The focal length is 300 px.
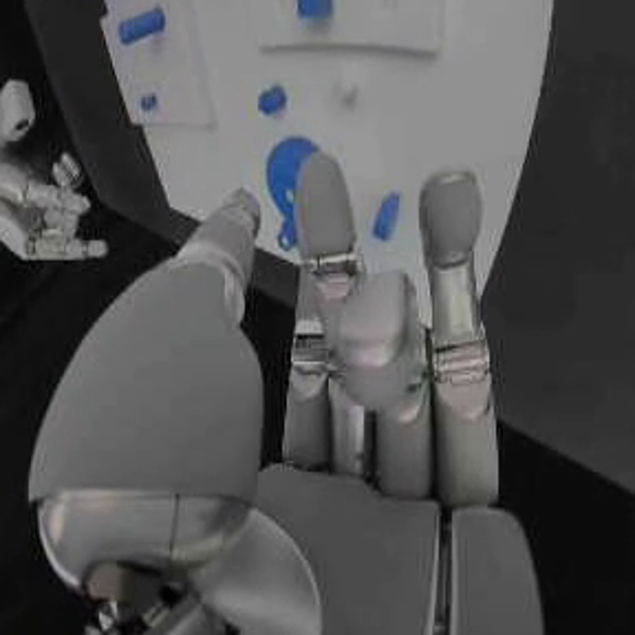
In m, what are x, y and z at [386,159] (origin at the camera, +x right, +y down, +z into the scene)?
(0.044, -0.077, 0.178)

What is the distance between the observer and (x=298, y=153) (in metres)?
0.194

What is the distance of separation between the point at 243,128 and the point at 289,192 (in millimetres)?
63

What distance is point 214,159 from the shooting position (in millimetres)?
262

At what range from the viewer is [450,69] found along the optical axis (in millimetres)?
125

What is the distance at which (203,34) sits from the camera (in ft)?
0.587

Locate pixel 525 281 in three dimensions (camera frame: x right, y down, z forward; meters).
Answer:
(0.138, -0.017, 0.176)

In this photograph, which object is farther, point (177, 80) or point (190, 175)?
point (190, 175)

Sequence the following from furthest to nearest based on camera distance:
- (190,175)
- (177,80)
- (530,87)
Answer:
1. (190,175)
2. (177,80)
3. (530,87)

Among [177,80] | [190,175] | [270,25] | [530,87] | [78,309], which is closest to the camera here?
[530,87]

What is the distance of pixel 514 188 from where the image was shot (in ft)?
0.471

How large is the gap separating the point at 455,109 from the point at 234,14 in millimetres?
150

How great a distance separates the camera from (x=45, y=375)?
750 mm

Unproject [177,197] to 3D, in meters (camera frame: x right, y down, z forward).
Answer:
(-0.172, -0.120, 0.340)

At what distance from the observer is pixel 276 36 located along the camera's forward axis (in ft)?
0.499

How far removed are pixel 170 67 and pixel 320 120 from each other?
5.50 inches

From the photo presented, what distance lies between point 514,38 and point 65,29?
52.0 cm

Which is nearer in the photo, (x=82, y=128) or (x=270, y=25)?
(x=270, y=25)

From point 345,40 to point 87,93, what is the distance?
0.426m

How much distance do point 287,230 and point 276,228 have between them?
0.038 m

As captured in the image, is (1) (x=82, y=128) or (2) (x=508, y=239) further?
(1) (x=82, y=128)

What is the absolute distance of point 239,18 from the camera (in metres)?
0.160

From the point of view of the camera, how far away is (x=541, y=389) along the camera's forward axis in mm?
216
